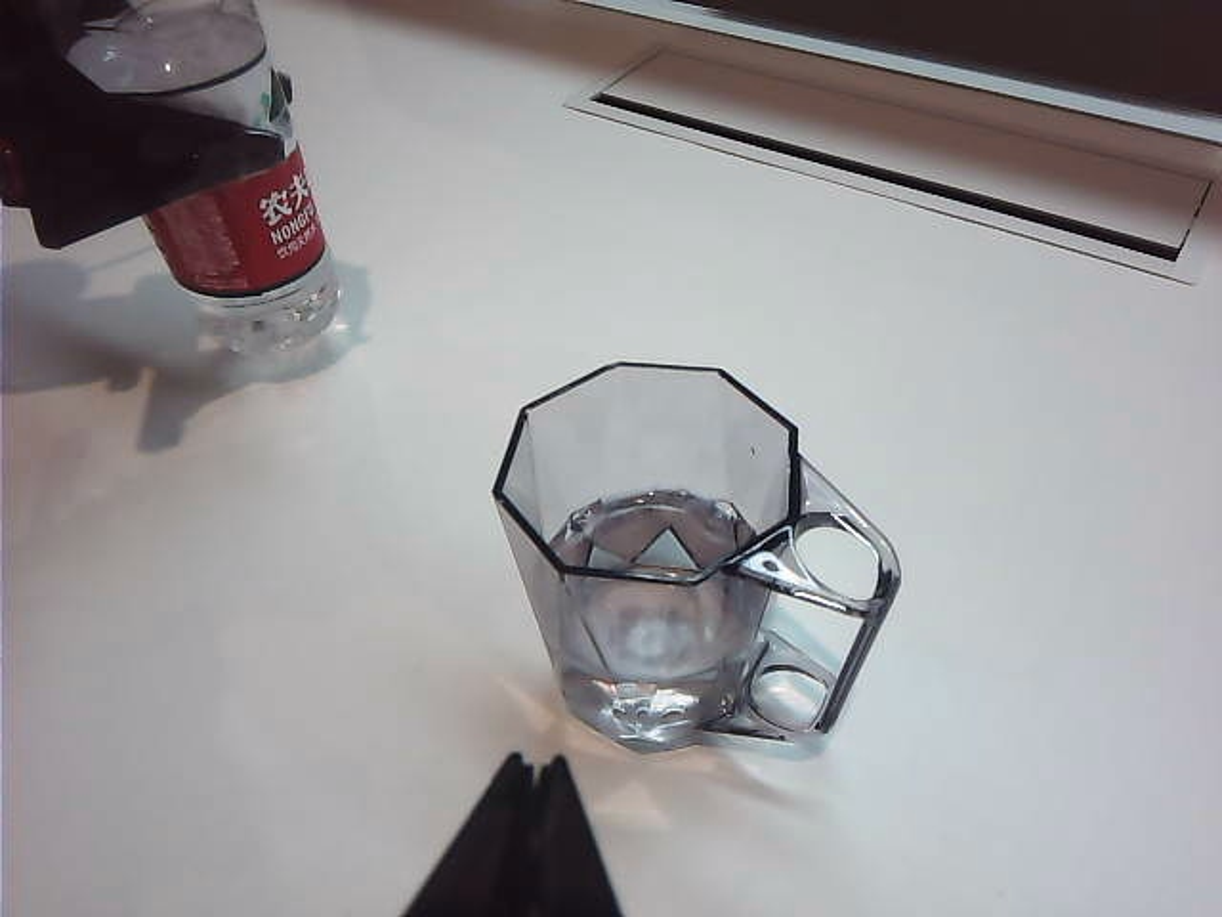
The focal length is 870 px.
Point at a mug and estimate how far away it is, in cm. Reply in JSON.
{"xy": [655, 495], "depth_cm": 28.0}
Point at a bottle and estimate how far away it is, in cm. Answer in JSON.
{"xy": [243, 243], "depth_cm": 33.7}
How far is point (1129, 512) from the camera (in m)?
0.331
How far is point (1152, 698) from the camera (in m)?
0.279
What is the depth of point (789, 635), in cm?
30.0
